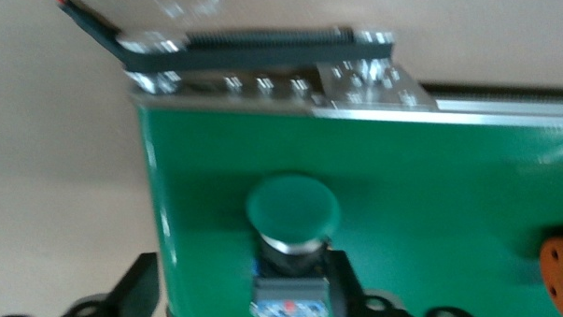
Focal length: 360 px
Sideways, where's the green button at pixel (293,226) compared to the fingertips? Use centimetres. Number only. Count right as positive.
2.2
